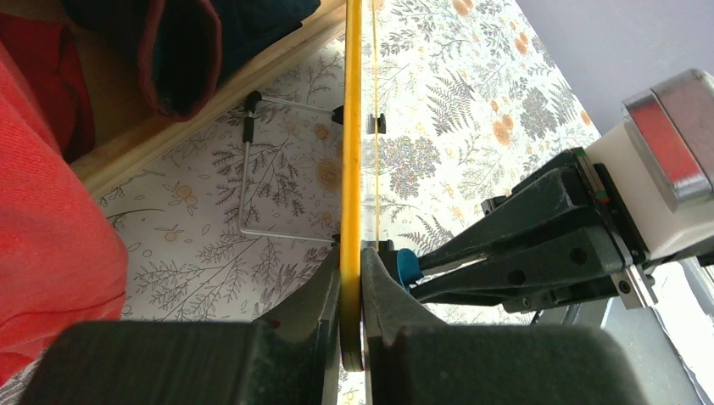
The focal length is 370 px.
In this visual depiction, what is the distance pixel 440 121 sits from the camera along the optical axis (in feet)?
1.820

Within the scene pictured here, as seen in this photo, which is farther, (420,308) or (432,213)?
(432,213)

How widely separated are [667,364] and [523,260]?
0.772 m

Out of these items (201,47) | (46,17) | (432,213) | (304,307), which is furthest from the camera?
(432,213)

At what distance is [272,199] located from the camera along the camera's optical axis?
14.59 inches

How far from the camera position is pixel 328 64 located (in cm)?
46.9

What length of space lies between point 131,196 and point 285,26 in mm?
230

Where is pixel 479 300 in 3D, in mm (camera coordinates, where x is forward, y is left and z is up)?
(228, -77, -61)

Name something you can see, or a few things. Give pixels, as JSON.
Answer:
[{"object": "thin wire leg", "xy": [243, 191]}]

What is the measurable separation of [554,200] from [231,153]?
0.294 m

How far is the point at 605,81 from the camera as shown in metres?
0.865

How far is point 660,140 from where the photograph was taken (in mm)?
121

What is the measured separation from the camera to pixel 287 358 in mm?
41

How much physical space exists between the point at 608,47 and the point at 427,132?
613 mm

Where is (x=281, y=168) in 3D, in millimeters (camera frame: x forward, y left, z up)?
(386, 80, 36)

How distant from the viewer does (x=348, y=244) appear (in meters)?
0.115

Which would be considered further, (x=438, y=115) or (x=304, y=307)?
(x=438, y=115)

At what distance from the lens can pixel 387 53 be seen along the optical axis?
21.27 inches
